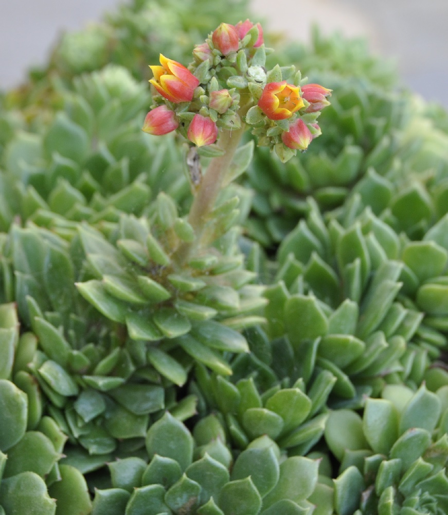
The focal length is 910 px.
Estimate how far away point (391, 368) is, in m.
0.317
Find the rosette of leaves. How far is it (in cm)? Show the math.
Location: (173, 288)
Opposite edges: (82, 226), (247, 345)
Apparent size = √((247 - 82)² + (345 - 226)²) = 203 px
True size ≈ 6.6 cm
Distance = focal length × true size / apparent size = 910 × 6.6 / 203 = 29.6 cm
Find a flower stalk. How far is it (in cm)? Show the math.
Location: (230, 112)
Opposite edges: (174, 260), (261, 26)
Apparent size = √((261 - 174)² + (260 - 26)²) = 250 px
True size ≈ 6.9 cm
Distance = focal length × true size / apparent size = 910 × 6.9 / 250 = 25.1 cm
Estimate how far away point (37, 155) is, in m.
0.396
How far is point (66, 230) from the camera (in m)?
0.336
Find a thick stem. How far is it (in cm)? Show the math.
Location: (210, 188)
Opposite edges: (180, 262), (242, 123)
Apparent size = √((242 - 180)² + (262 - 123)²) = 152 px
True size ≈ 4.7 cm
Distance = focal length × true size / apparent size = 910 × 4.7 / 152 = 28.1 cm
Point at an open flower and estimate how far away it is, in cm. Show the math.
Location: (174, 81)
Opposite edges: (150, 66), (192, 97)
Apparent size = √((192 - 150)² + (97 - 66)²) = 52 px
True size ≈ 1.4 cm
Distance = focal length × true size / apparent size = 910 × 1.4 / 52 = 24.5 cm
